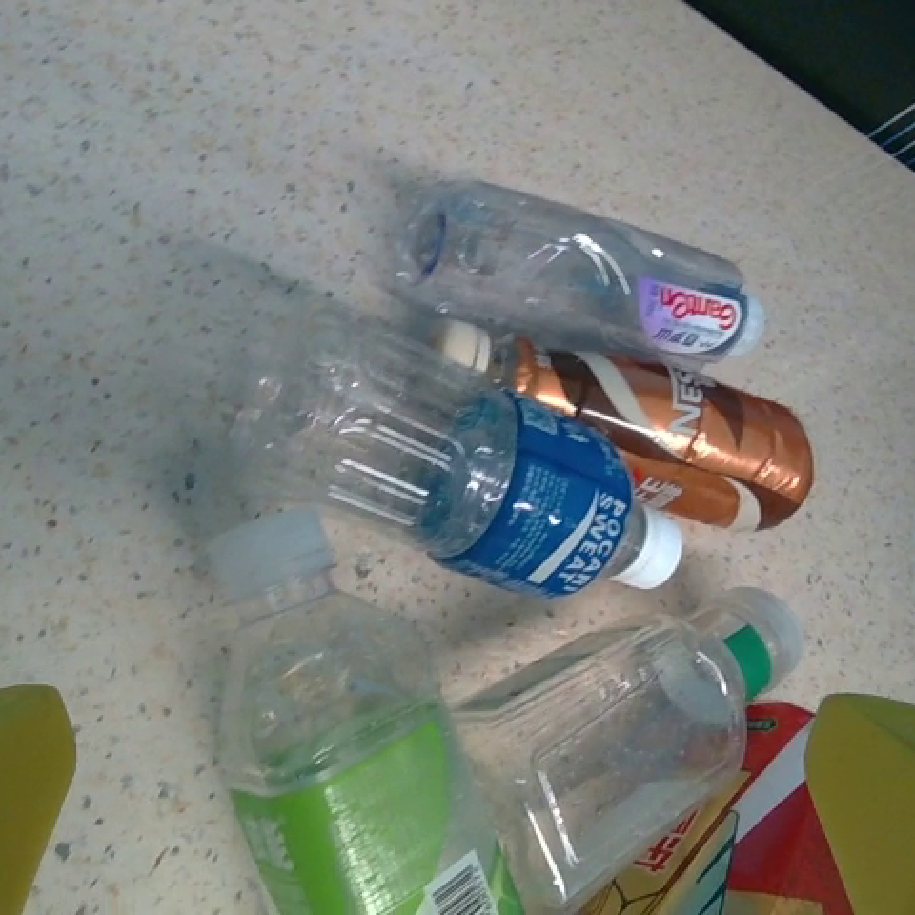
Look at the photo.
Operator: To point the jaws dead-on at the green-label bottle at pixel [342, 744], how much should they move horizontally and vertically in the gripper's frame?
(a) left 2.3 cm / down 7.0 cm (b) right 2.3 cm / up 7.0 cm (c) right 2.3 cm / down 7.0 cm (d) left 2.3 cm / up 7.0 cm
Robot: a
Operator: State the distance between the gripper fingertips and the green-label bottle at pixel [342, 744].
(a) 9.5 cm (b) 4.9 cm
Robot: a
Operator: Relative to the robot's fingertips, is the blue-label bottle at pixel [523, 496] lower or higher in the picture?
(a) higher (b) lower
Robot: a
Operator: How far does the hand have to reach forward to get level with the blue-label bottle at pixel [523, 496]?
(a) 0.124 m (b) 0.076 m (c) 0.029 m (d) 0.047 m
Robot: a
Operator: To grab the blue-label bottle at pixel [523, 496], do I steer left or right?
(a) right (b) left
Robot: a
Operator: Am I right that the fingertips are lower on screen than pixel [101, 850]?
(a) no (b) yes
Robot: a
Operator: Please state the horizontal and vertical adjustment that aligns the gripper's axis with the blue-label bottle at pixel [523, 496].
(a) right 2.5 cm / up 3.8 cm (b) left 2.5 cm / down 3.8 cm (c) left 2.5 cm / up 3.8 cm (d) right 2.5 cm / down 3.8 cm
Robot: d
